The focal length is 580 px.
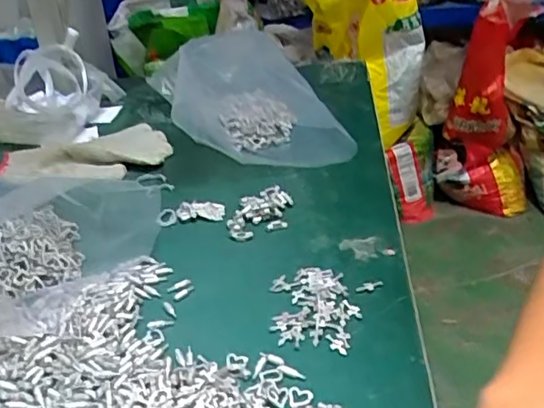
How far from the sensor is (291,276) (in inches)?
18.55

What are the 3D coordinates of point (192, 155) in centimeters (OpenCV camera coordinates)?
(-9.1, -5.6, 66.7)

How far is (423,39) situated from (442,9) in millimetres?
179

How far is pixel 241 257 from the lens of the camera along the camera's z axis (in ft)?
1.667

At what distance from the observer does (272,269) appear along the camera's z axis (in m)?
0.484

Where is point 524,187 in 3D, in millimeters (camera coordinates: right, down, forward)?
(788, -52, 1863)

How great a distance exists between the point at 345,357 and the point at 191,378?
0.105 metres

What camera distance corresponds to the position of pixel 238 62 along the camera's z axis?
2.624 feet

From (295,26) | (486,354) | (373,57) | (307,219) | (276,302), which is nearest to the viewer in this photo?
(276,302)

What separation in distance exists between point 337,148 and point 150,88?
0.348 m

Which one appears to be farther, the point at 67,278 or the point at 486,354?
the point at 486,354

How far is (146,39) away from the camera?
2133 millimetres

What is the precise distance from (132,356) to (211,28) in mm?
1988

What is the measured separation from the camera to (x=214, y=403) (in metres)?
0.365

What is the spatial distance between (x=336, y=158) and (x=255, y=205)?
0.120m

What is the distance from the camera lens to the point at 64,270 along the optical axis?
50.4cm

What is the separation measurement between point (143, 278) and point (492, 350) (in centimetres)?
113.8

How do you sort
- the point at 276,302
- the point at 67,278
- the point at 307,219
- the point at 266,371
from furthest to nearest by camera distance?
the point at 307,219
the point at 67,278
the point at 276,302
the point at 266,371

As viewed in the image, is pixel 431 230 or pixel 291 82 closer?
pixel 291 82

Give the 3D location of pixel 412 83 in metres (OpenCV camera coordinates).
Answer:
(0.407, -0.349, 1.715)

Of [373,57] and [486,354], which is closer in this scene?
[486,354]

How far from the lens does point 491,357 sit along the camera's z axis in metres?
1.379

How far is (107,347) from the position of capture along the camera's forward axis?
0.417m
